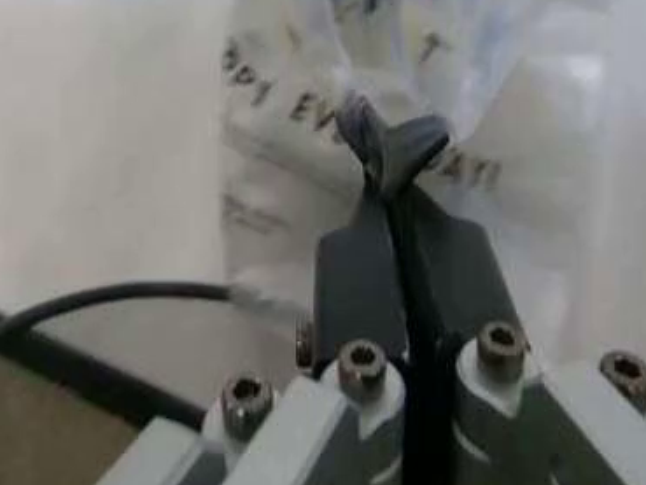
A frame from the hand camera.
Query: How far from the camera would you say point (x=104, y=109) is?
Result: Approx. 66.0 cm.
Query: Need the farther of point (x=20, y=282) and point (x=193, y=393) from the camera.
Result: Point (x=20, y=282).
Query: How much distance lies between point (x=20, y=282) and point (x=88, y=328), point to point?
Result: Approx. 12.8 cm.
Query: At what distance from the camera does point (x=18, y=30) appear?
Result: Approx. 69.9 cm.
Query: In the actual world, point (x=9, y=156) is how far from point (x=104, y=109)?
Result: Approx. 18.1 cm.
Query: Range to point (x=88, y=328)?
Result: Approx. 73.3 cm.
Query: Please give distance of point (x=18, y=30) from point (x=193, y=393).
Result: Approx. 40.2 cm.
